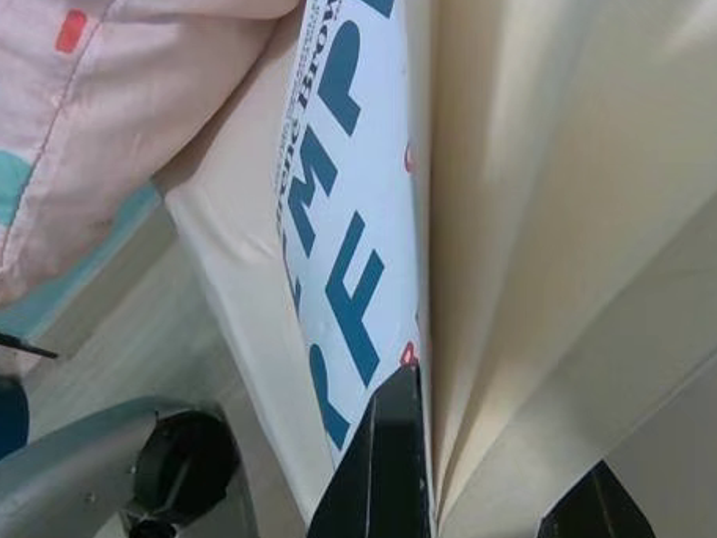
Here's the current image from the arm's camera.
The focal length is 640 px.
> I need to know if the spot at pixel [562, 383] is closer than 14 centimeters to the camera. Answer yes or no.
yes
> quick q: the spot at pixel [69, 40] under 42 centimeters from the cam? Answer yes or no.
yes
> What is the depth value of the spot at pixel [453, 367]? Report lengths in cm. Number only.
8
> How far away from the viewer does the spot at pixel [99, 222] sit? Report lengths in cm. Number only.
31
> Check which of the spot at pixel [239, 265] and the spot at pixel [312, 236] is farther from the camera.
spot at pixel [239, 265]
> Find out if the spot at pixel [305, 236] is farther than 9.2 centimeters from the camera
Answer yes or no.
yes
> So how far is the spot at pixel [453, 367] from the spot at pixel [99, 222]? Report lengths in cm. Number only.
27
